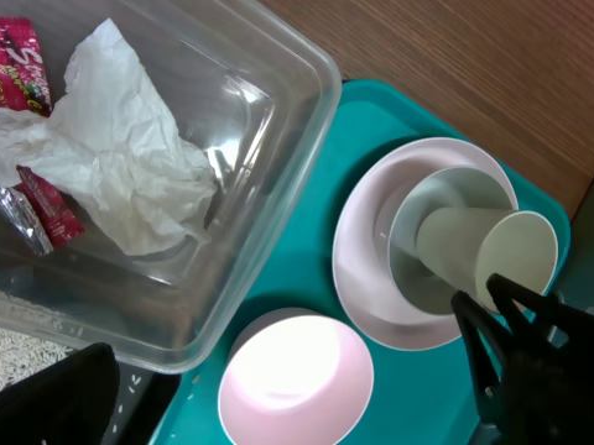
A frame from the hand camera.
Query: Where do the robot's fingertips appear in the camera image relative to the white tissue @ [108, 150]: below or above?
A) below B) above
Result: A)
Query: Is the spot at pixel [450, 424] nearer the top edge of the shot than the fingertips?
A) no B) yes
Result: A)
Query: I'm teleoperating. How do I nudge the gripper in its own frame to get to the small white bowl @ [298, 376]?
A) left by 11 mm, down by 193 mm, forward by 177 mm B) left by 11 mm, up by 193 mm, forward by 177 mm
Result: A)
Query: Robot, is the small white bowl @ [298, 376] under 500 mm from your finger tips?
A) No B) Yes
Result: B)
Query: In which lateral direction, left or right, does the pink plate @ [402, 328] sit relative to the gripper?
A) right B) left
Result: A)
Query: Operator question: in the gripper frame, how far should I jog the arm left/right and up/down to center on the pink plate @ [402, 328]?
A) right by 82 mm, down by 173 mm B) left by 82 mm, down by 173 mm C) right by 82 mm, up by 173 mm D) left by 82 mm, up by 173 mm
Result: A)
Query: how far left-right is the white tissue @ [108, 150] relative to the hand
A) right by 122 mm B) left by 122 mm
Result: B)
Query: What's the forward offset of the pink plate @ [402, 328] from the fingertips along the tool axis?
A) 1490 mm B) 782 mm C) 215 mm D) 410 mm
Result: C)
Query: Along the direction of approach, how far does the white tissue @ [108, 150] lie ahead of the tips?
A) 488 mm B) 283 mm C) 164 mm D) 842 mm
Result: C)
